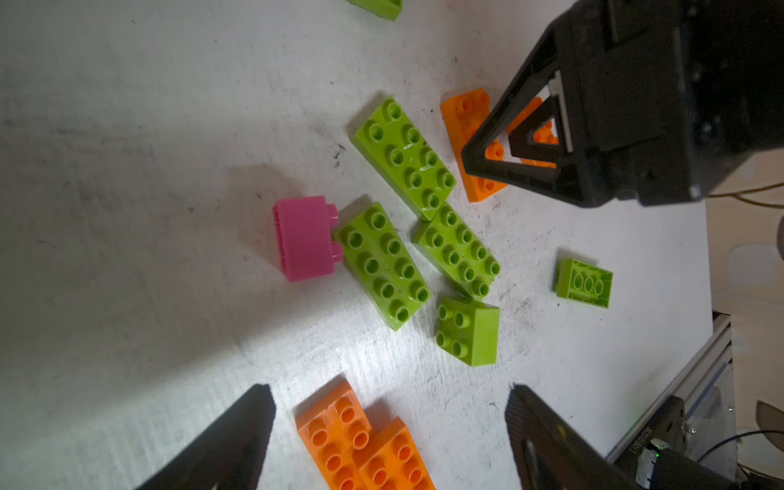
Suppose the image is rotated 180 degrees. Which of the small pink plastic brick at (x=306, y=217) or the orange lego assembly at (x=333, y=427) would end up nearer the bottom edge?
the small pink plastic brick
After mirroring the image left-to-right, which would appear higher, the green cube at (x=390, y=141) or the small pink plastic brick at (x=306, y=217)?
the green cube
